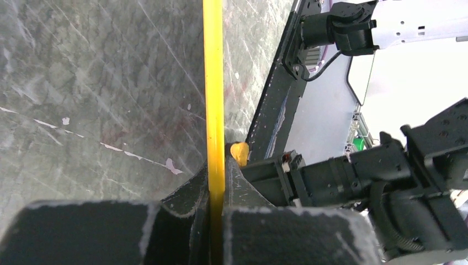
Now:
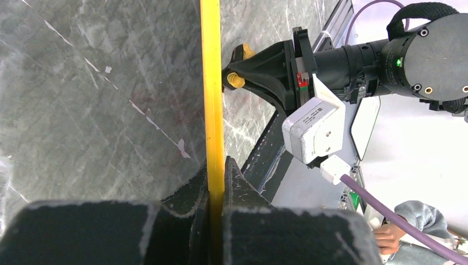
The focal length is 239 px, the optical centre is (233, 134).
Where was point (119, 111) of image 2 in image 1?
[93, 158]
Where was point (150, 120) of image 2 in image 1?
[130, 153]
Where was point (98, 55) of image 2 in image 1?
[49, 110]
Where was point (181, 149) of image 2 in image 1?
[170, 168]
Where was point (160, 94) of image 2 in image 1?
[133, 123]
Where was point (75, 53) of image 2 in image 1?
[22, 118]
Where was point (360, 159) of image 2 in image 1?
[361, 104]
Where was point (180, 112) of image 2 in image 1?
[160, 133]
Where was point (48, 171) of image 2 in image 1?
hidden
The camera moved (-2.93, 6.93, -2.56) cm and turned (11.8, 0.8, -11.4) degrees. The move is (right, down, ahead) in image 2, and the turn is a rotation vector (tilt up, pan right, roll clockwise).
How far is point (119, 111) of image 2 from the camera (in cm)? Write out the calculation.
Match in image 1: (93, 158)
Lens distortion: small
Without the rotation = (93, 158) rotated by (-11.8, -0.8, 11.4) degrees = (77, 179)
Parallax in y = 179 − 111 = 68 px
Pixels from centre = 179 − 134 = 45 px
Depth = (focal length × move down − pixels from centre × move ahead) / parallax = (239 × 6.93 − 45 × (-2.56)) / 68 = (1656.27 − (-115.2)) / 68 = 1771.47 / 68 = 26.1 cm
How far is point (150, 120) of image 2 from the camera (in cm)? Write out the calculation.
Match in image 1: (130, 153)
Lens distortion: small
Without the rotation = (130, 153) rotated by (-11.8, -0.8, 11.4) degrees = (116, 182)
Parallax in y = 182 − 120 = 62 px
Pixels from centre = 182 − 134 = 48 px
Depth = (focal length × move down − pixels from centre × move ahead) / parallax = (239 × 6.93 − 48 × (-2.56)) / 62 = (1656.27 − (-122.88)) / 62 = 1779.15 / 62 = 28.7 cm
